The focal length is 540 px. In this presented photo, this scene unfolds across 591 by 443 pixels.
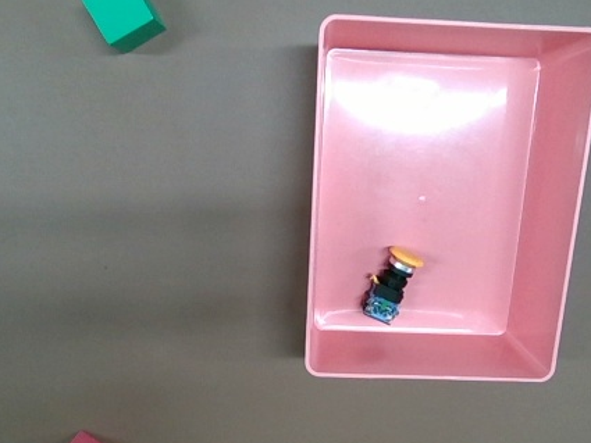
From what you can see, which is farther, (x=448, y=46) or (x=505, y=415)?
(x=505, y=415)

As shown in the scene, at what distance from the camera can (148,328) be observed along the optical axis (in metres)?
0.601

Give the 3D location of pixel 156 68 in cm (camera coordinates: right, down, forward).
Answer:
(-13.9, -15.3, 55.7)

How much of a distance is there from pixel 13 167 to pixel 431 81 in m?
0.442

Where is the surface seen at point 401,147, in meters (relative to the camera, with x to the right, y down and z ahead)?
(0.110, -0.076, 0.567)

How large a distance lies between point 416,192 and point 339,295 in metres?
0.139

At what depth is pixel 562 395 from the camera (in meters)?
0.609

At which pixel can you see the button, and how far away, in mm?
(392, 283), 564 mm

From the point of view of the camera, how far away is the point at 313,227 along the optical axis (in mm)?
483

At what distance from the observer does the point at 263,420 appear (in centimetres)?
61.8

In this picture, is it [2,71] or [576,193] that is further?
[2,71]

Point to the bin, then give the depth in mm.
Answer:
[570, 207], 489 mm

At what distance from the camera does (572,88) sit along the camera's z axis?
1.634ft

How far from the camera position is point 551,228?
0.519m

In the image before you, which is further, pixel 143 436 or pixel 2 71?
pixel 143 436

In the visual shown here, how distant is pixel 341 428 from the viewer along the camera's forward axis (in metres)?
0.618

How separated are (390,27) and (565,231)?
0.805 feet

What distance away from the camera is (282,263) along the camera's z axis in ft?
1.928

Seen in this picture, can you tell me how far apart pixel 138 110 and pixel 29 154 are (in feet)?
0.408
